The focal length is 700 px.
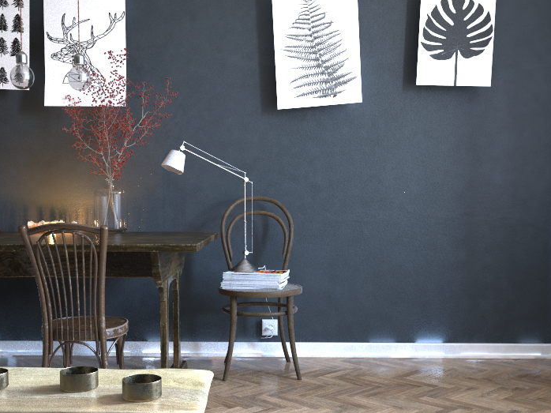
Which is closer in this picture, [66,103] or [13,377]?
[13,377]

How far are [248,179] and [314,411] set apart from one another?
1.29 meters

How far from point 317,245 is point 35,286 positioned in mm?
1656

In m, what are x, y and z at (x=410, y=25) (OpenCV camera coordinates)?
(0.75, -1.01, 4.00)

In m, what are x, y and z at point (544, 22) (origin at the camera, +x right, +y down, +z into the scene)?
(1.49, -1.02, 4.00)

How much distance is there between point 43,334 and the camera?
2.63 m

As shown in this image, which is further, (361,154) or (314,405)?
(361,154)

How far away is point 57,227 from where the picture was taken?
8.22 feet

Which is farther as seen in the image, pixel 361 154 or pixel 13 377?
pixel 361 154

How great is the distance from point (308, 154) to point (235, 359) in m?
1.23

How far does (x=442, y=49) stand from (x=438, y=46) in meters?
0.03

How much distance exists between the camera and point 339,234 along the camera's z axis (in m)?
4.01

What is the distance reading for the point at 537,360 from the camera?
393 centimetres

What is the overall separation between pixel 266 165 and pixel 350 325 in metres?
1.04

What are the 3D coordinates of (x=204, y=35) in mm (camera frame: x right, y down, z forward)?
(-405, -965, 4007)

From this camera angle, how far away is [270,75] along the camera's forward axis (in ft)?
13.1

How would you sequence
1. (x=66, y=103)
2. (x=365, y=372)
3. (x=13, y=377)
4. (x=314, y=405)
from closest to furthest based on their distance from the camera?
(x=13, y=377)
(x=314, y=405)
(x=365, y=372)
(x=66, y=103)

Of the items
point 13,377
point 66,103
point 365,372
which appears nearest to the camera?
point 13,377

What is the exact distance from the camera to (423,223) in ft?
13.2

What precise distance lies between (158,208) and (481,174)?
1848 mm

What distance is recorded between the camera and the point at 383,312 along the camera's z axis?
4016 mm

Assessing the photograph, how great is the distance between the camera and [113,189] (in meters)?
3.71

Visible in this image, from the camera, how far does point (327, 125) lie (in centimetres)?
401
